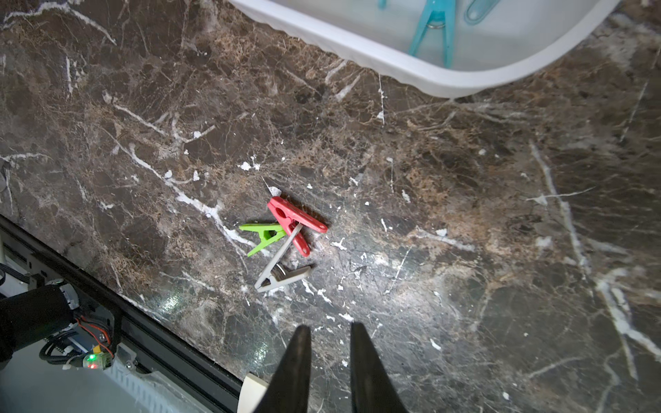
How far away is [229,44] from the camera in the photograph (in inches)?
8.17

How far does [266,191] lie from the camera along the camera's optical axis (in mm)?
216

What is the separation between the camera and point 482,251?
16.5cm

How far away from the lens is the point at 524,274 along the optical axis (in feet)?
0.52

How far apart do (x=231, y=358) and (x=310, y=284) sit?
5.51 inches

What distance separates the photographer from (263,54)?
0.651 feet

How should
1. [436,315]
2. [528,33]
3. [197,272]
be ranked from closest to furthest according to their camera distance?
[528,33] → [436,315] → [197,272]

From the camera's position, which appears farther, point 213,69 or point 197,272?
point 197,272

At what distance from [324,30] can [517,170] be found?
5.71 inches

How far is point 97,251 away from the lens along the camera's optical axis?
1.030 feet

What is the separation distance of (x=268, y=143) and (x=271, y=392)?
181mm

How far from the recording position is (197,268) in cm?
25.7

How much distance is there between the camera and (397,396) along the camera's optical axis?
0.06 meters

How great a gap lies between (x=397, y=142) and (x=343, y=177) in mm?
49

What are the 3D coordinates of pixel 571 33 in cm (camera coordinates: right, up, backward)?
(9.2, 6.1, -8.7)

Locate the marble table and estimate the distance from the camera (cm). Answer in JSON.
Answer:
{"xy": [465, 214], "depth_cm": 16.6}

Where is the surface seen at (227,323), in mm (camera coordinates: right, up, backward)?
(-112, -121, -254)
